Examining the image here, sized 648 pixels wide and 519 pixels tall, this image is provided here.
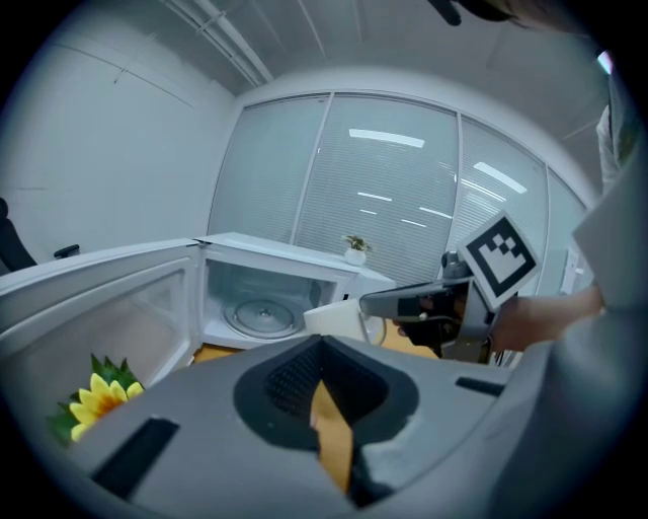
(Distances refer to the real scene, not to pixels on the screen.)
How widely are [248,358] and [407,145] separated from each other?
1387 millimetres

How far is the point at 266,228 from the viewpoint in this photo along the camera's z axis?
1.231m

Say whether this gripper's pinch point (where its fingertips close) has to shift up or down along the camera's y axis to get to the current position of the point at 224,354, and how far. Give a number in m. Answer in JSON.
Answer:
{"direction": "down", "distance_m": 0.170}

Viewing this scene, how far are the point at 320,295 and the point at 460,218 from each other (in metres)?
1.103

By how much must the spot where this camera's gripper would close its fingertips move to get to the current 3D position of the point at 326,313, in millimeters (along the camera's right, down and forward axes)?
(-4, 12, 68)

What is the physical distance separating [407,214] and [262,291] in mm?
993

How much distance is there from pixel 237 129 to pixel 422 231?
83.74 inches

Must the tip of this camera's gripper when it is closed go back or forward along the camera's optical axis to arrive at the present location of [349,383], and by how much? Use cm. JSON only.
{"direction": "back", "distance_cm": 3.7}

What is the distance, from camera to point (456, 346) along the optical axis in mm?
113

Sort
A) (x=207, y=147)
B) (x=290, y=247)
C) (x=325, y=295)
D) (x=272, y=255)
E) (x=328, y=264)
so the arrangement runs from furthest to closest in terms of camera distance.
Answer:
1. (x=207, y=147)
2. (x=290, y=247)
3. (x=325, y=295)
4. (x=328, y=264)
5. (x=272, y=255)

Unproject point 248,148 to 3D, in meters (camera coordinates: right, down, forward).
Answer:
(-0.751, -1.122, 1.250)

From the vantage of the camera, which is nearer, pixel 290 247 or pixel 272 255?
pixel 272 255

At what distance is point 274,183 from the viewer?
3.893ft

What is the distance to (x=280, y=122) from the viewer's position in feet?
3.746

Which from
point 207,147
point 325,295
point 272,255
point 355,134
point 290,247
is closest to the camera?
point 272,255

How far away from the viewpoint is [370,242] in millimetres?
1029

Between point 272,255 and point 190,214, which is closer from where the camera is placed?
point 272,255

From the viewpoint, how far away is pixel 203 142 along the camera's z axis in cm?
113.5

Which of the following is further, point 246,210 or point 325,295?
point 246,210

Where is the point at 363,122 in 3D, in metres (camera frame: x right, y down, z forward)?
(0.325, -1.099, 0.954)

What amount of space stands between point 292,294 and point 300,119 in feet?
4.932

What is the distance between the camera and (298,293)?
23.41 inches

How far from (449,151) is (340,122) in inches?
34.68

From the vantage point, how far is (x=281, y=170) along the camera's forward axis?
116.3 centimetres

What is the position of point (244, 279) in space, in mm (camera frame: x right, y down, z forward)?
(-297, 74, 538)

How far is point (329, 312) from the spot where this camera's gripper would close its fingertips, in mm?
69

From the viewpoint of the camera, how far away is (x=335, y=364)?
86 mm
